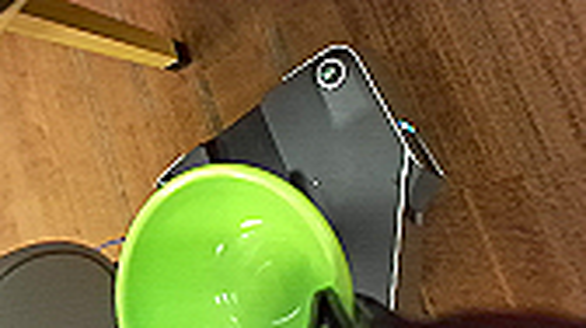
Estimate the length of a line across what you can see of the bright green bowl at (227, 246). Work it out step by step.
True size ≈ 10.3 cm
Endpoints: (127, 246), (336, 246)
Size in the image = 336 − 127 = 209 px
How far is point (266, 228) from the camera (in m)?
0.180
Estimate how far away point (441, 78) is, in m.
0.759
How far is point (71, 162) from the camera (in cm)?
154.1
